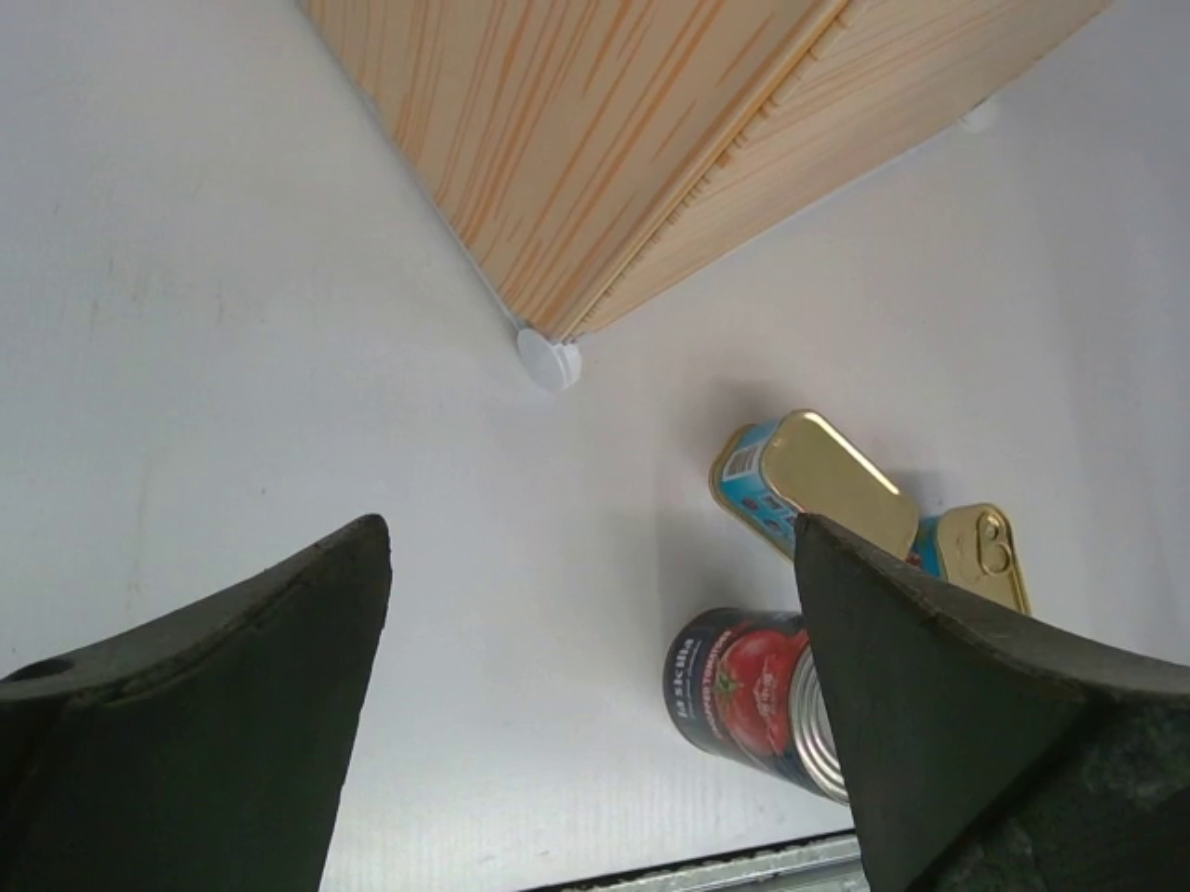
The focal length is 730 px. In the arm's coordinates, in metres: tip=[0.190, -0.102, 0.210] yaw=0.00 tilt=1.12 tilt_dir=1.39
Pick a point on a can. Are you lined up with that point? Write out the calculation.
Can: at (778, 469)
Spot straight below the gripper: (443, 576)
Offset right in the image ≈ 0.154 m
Offset up in the image ≈ 0.050 m
Image right, in the arm's axes = (cos(yaw), sin(yaw)) = (cos(0.00), sin(0.00)) = (1.000, 0.000)
Image up, in the arm's axes = (-sin(yaw), cos(yaw)) = (0.000, 1.000)
Move = offset right × image right + offset up × image up = 0.154 × (1.000, 0.000) + 0.050 × (0.000, 1.000) = (0.154, 0.050) m
Goal = tip + move = (0.190, -0.102) + (0.154, 0.050) = (0.344, -0.052) m
Distance to move = √(0.154² + 0.050²) = 0.162 m
Lined up (within 0.02 m)? 0.162 ≥ 0.02, so no
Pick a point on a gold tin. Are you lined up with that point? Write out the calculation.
Gold tin: at (964, 547)
Spot straight below the gripper: (443, 576)
Offset right in the image ≈ 0.270 m
Offset up in the image ≈ 0.014 m
Image right, in the arm's axes = (cos(yaw), sin(yaw)) = (cos(0.00), sin(0.00)) = (1.000, 0.000)
Image up, in the arm's axes = (-sin(yaw), cos(yaw)) = (0.000, 1.000)
Move = offset right × image right + offset up × image up = 0.270 × (1.000, 0.000) + 0.014 × (0.000, 1.000) = (0.270, 0.014) m
Goal = tip + move = (0.190, -0.102) + (0.270, 0.014) = (0.460, -0.088) m
Distance to move = √(0.270² + 0.014²) = 0.270 m
Lined up (within 0.02 m)? 0.270 ≥ 0.02, so no
